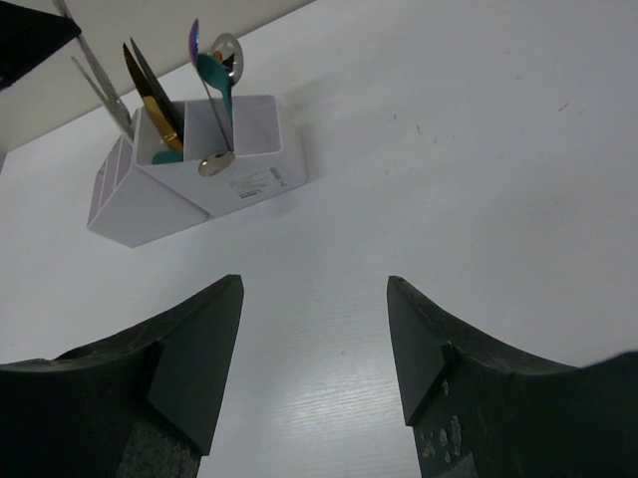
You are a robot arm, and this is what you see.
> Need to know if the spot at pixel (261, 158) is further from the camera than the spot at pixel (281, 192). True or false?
False
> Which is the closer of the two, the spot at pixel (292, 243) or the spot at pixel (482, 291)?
spot at pixel (482, 291)
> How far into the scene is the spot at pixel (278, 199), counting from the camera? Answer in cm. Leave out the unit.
49.6
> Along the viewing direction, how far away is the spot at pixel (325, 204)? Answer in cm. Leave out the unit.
46.5
